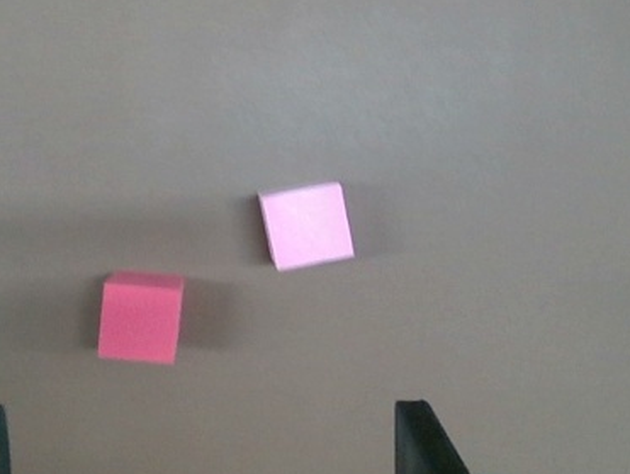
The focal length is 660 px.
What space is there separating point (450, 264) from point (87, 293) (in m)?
0.32

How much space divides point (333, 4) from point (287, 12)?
40 mm

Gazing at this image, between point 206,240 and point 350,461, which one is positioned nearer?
point 206,240

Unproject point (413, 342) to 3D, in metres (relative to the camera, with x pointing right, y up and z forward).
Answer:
(0.086, -0.092, 0.608)

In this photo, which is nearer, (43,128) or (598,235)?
(43,128)

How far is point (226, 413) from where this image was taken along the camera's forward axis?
1.958 feet

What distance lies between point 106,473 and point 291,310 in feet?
0.72

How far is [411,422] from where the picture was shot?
5.76 inches

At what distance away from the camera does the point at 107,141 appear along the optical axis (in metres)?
0.55

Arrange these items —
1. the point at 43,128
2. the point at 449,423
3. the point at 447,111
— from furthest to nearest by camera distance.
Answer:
the point at 449,423, the point at 447,111, the point at 43,128

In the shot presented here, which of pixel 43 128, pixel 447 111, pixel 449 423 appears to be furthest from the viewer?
pixel 449 423

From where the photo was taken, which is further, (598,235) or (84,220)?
(598,235)

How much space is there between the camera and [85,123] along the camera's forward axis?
544mm

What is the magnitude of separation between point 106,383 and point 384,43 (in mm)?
385

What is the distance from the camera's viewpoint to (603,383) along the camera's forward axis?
635mm

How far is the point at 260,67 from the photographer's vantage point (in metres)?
0.56

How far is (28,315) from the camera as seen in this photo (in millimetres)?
561

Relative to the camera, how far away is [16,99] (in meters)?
0.53

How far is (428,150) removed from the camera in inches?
23.03

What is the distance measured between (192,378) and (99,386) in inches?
3.26

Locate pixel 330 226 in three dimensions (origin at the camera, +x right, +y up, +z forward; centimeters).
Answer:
(1.1, 0.9, 52.2)

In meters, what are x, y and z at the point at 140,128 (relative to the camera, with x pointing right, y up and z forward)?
(-0.151, 0.094, 0.551)

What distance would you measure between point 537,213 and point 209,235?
0.29 metres
